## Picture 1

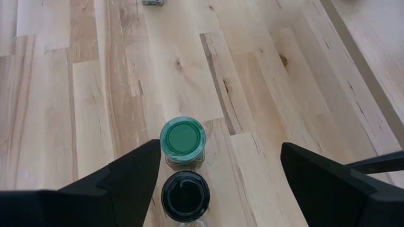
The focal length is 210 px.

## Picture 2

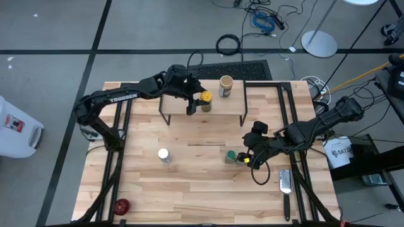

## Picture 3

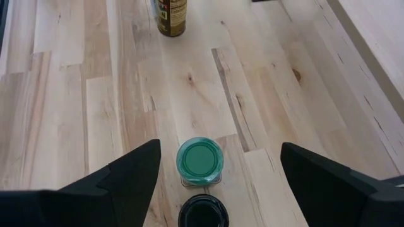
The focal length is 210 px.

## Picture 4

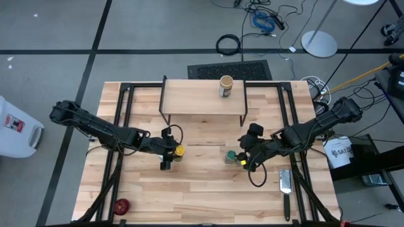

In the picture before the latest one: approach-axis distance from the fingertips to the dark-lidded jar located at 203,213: 4.1 cm.
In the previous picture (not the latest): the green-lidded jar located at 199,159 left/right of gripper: Left.
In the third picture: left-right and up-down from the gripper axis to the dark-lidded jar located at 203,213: 1.0 cm to the left, 8.7 cm down.
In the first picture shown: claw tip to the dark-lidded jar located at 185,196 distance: 9.6 cm.
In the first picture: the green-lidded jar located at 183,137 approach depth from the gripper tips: 8.3 cm.
